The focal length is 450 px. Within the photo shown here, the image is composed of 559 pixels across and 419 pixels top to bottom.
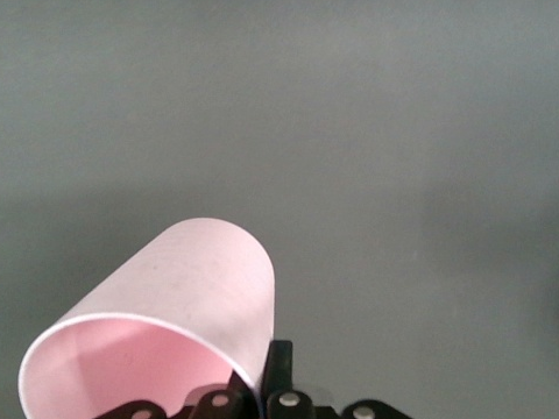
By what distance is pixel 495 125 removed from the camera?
43.4 cm

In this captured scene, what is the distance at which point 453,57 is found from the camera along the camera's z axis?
16.23 inches

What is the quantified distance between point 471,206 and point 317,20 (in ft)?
0.779

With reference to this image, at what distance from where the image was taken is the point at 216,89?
1.313ft

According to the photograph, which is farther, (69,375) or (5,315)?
(5,315)

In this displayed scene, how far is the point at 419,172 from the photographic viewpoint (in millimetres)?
440

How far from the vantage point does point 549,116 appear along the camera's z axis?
1.432 ft

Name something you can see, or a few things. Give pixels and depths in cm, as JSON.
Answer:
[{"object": "cup", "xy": [178, 295], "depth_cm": 12.3}]

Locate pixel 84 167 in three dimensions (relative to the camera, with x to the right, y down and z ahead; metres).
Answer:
(-0.176, -0.038, 0.408)

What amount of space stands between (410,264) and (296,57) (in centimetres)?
23.7

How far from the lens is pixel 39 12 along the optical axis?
0.370m

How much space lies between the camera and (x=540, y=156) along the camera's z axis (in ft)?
1.466

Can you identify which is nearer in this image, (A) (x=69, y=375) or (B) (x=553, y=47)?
(A) (x=69, y=375)

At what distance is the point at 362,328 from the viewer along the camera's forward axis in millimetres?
483

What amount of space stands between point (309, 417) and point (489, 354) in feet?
1.558

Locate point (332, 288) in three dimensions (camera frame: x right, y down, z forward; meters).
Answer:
(0.055, 0.082, 0.466)

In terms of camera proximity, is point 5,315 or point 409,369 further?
point 409,369

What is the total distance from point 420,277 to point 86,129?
357mm
